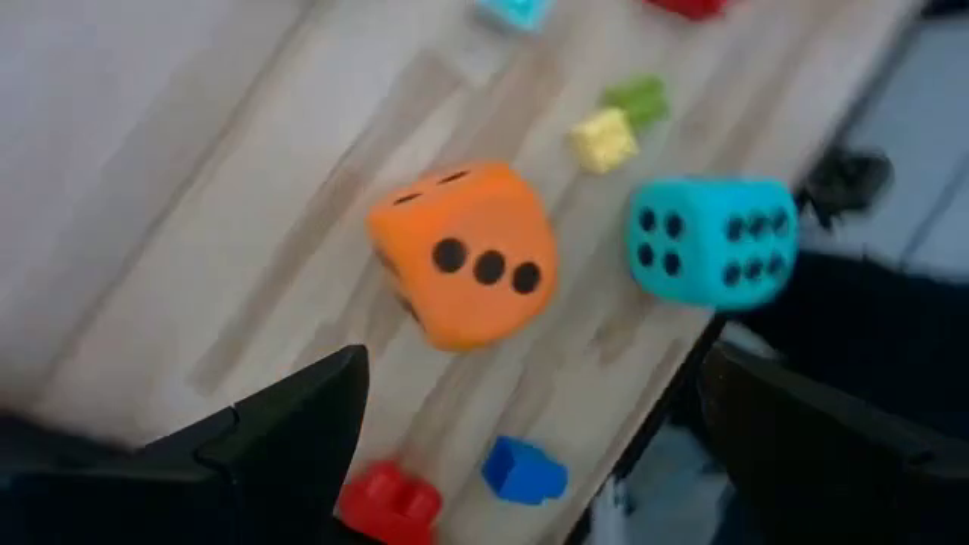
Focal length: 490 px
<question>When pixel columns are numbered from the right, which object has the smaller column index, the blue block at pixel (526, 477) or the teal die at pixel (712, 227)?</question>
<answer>The teal die.</answer>
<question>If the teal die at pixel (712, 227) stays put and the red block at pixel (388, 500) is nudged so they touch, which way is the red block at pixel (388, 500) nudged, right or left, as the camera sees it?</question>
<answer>Right.</answer>
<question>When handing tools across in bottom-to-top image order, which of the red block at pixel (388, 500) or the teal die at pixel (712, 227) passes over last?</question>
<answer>The teal die.</answer>
